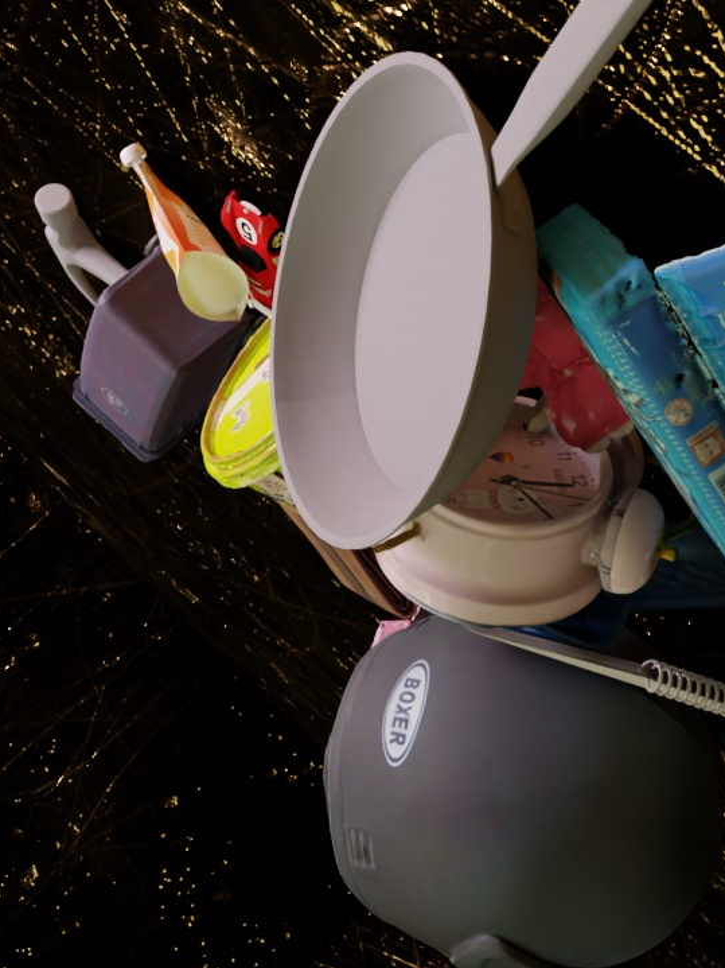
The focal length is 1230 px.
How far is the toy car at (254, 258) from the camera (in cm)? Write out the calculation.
Endpoints: (229, 192), (272, 305)
True size: about 7.3 cm
Size in pixels = sqrt((272 - 229)^2 + (305 - 192)^2) = 121 px
Distance = focal length * true size / size in pixels = 1230 * 7.3 / 121 = 74.2 cm
